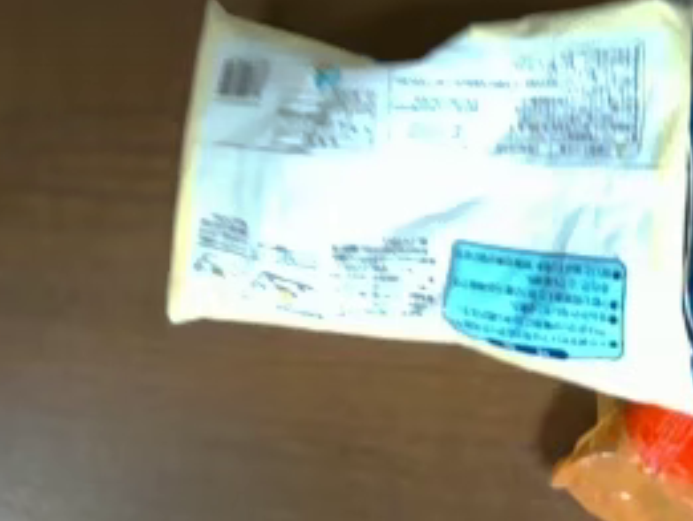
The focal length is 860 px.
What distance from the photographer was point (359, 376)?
359mm

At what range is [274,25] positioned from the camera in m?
0.38

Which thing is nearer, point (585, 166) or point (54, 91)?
point (585, 166)

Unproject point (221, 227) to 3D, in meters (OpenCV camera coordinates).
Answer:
(-0.049, -0.013, 0.335)

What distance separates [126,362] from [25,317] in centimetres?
6.2

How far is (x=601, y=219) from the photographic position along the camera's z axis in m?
0.27

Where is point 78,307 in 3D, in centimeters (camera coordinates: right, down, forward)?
(-12.8, 2.2, 40.8)

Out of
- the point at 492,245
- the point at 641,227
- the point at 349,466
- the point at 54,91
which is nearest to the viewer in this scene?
the point at 641,227

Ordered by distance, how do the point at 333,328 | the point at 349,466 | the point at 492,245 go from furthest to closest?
1. the point at 349,466
2. the point at 333,328
3. the point at 492,245

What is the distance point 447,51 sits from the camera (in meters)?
0.28

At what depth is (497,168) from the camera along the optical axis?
11.38 inches

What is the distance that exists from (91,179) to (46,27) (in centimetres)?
8.4

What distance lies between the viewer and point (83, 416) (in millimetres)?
403

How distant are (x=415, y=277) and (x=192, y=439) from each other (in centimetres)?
14.5

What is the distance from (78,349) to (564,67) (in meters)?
0.26

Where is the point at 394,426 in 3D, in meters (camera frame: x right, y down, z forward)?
(0.019, 0.067, 0.352)

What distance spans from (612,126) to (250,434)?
0.20 m

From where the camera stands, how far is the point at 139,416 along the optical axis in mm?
393

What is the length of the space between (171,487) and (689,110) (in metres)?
0.27

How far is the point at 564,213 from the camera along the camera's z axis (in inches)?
10.82

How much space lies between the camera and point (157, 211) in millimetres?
396

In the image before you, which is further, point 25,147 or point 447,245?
point 25,147
